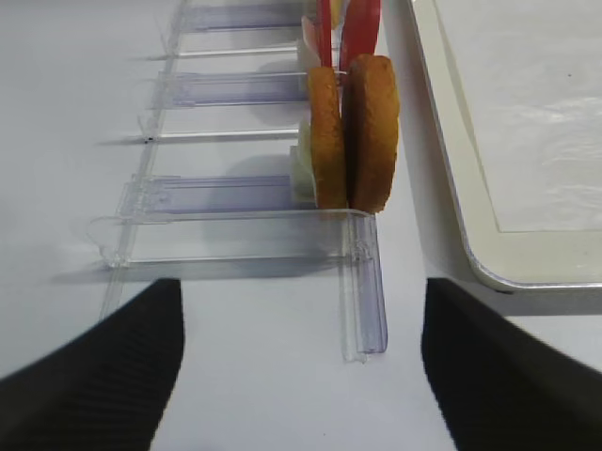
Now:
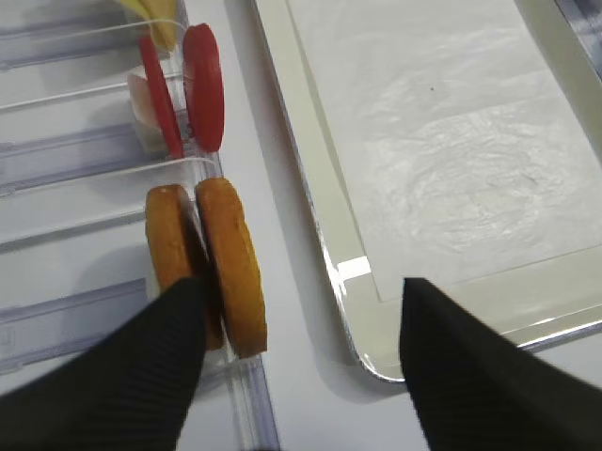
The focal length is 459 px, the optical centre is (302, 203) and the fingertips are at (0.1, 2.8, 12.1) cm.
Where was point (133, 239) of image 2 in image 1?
[278, 150]
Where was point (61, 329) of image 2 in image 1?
[209, 200]
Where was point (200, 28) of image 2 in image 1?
out of view
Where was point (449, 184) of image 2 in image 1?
[581, 150]
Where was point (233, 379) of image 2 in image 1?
[344, 266]
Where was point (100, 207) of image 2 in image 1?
[254, 125]
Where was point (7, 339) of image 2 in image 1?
[165, 198]
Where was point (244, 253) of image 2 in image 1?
[389, 85]
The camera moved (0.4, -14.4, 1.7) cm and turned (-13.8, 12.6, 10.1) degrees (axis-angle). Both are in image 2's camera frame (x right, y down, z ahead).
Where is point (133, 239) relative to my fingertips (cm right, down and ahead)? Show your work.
Match in image 1: (278, 150)
Lens distortion: small
Without the rotation = (278, 150) rotated by (13.8, -12.6, -10.1) degrees = (149, 43)
Disparity in y = 43 - 239 = -196 px
Pixels from centre = 43 - 203 = -160 px
Depth = (focal length × move down - pixels from centre × move ahead) / disparity = (459 × (-14.4) - (-160) × 1.7) / (-196) = (-6609.6 - (-272)) / (-196) = -6337.6 / (-196) = 32.3 cm
Right of the camera = (x - centre x) × depth / focal length = (133 - 302) × 32.3 / 459 = -11.9 cm
Down from the camera = (y - centre y) × depth / focal length = (239 - 203) × 32.3 / 459 = 2.5 cm
Offset = (right, down, depth) - fingertips = (-11.9, 2.5, 32.3) - (0.1, 2.8, 12.1) = (-12.0, -0.3, 20.2) cm
Between the fingers? no
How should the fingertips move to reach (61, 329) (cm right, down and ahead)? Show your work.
Match in image 1: (209, 200)
Lens distortion: small
Without the rotation = (209, 200) rotated by (13.8, -12.6, -10.1) degrees = (84, 111)
Disparity in y = 111 - 329 = -218 px
Pixels from centre = 111 - 203 = -92 px
Depth = (focal length × move down - pixels from centre × move ahead) / disparity = (459 × (-14.4) - (-92) × 1.7) / (-218) = (-6609.6 - (-156.4)) / (-218) = -6453.2 / (-218) = 29.6 cm
Right of the camera ≈ -15.3 cm
Down from the camera ≈ 8.0 cm
Offset = (right, down, depth) - fingertips = (-15.3, 8.0, 29.6) - (0.1, 2.8, 12.1) = (-15.4, 5.2, 17.5) cm
Between the fingers? no
